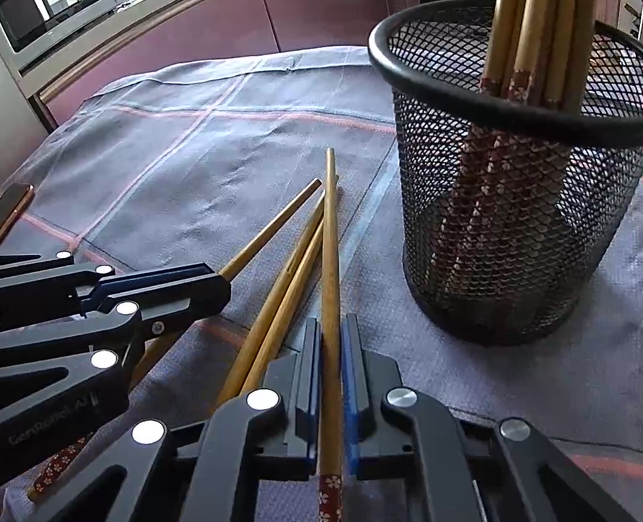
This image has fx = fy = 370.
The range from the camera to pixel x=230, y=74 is 312 millimetres.
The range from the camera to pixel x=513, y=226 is 79 millimetres.
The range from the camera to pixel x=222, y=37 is 806 millimetres.
